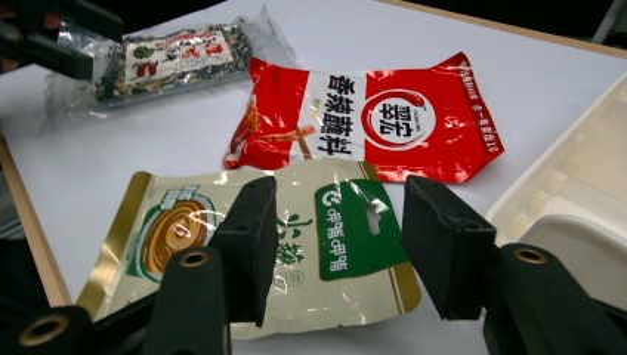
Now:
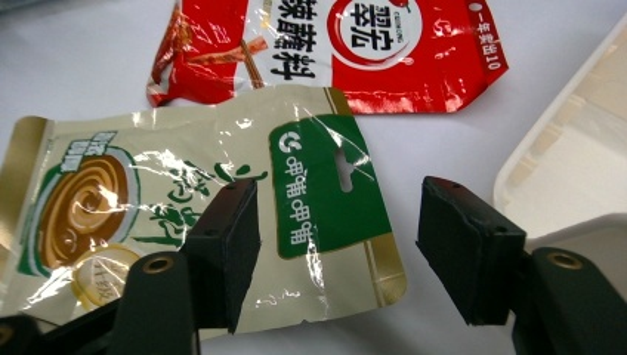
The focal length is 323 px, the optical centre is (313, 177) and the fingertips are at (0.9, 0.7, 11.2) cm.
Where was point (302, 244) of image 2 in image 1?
[339, 271]
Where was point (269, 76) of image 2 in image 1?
[316, 151]
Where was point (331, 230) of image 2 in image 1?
[362, 260]
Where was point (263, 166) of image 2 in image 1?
[309, 215]
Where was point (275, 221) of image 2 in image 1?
[318, 254]
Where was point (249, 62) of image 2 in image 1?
[301, 141]
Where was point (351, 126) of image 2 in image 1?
[379, 188]
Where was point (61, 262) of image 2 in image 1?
[159, 269]
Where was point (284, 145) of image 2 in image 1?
[326, 200]
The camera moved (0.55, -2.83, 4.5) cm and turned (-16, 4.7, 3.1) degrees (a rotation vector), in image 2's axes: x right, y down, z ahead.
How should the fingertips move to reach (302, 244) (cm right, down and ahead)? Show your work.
Match in image 1: (339, 271)
Lens distortion: small
With the camera's turn undone = (339, 271) rotated by (16, -4.7, -3.1) degrees = (314, 177)
Parallax in y = 177 - 244 = -67 px
Pixels from centre = 177 - 177 = 0 px
Depth = (focal length × move down - pixels from centre × move ahead) / parallax = (323 × (-2.83) - 0 × 4.5) / (-67) = (-914.09 - 0) / (-67) = -914.09 / (-67) = 13.6 cm
Right of the camera = (x - centre x) × depth / focal length = (302 - 313) × 13.6 / 323 = -0.5 cm
Down from the camera = (y - centre y) × depth / focal length = (244 - 177) × 13.6 / 323 = 2.8 cm
From the fingertips = (right, down, depth) - fingertips = (-0.5, 2.8, 13.6) - (0.9, 0.7, 11.2) = (-1.4, 2.1, 2.4) cm
If I closed now, would that point be between the fingertips? no
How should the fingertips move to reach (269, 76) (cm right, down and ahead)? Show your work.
Match in image 1: (316, 151)
Lens distortion: small
With the camera's turn undone = (316, 151) rotated by (16, -4.7, -3.1) degrees = (285, 56)
Parallax in y = 56 - 76 = -20 px
Pixels from centre = 56 - 177 = -121 px
Depth = (focal length × move down - pixels from centre × move ahead) / parallax = (323 × (-2.83) - (-121) × 4.5) / (-20) = (-914.09 - (-544.5)) / (-20) = -369.59 / (-20) = 18.5 cm
Right of the camera = (x - centre x) × depth / focal length = (269 - 313) × 18.5 / 323 = -2.5 cm
Down from the camera = (y - centre y) × depth / focal length = (76 - 177) × 18.5 / 323 = -5.8 cm
From the fingertips = (right, down, depth) - fingertips = (-2.5, -5.8, 18.5) - (0.9, 0.7, 11.2) = (-3.4, -6.5, 7.3) cm
If I closed now, would that point be between the fingertips? no
